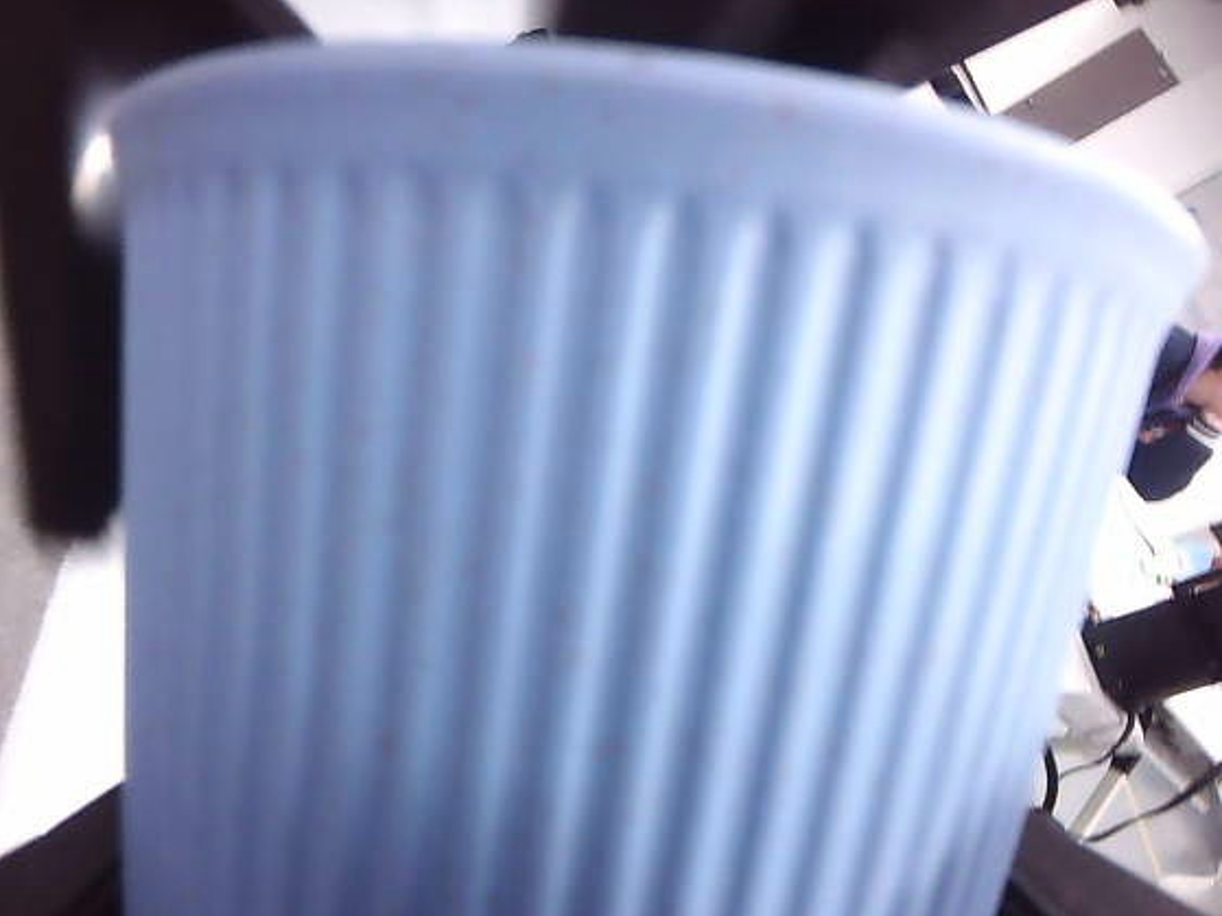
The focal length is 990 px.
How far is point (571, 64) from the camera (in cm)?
5.3
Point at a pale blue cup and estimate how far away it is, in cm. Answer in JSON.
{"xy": [626, 427], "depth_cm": 5.7}
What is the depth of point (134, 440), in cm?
7.1
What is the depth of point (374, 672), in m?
0.062
